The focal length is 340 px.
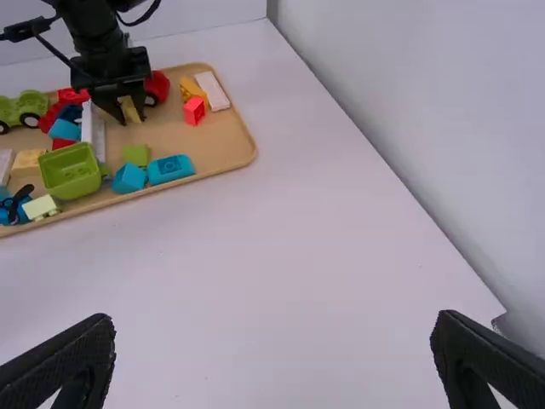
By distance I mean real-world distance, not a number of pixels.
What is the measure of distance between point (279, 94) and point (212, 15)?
0.870 feet

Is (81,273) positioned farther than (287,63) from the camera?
No

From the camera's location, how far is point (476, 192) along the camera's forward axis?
1.344 feet

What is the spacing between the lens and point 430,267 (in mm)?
417

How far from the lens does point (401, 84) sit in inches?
18.63

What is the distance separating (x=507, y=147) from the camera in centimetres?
35.8

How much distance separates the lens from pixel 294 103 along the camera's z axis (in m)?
0.58

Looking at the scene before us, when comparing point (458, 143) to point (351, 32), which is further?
point (351, 32)

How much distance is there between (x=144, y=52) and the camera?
465mm

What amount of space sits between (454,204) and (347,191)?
0.14 meters

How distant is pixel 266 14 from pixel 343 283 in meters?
0.64

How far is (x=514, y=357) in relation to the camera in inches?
2.55

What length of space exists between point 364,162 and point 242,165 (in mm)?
188

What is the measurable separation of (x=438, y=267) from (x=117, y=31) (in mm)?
500

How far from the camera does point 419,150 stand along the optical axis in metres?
0.48

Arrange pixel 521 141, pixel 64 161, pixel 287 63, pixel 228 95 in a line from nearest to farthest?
pixel 521 141
pixel 64 161
pixel 228 95
pixel 287 63

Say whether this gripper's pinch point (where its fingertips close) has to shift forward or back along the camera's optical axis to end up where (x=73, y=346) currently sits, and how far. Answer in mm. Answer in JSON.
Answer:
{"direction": "back", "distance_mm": 18}

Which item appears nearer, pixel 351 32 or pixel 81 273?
pixel 81 273

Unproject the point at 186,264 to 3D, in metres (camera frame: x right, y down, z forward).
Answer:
(-0.104, 0.068, 0.402)

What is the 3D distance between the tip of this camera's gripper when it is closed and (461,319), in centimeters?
4.8

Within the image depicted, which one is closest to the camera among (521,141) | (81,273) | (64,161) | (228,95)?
(521,141)

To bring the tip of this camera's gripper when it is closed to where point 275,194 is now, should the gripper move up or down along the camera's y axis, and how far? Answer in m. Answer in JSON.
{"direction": "up", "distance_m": 0.054}

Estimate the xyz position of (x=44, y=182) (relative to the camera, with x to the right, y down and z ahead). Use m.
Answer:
(-0.284, -0.032, 0.411)

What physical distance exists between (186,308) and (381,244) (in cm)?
25.3

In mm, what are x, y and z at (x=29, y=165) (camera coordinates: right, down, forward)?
(-331, -58, 449)

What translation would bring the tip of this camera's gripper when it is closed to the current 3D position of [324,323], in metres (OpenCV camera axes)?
(0.056, 0.093, 0.275)

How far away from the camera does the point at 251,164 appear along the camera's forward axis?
49.9 cm
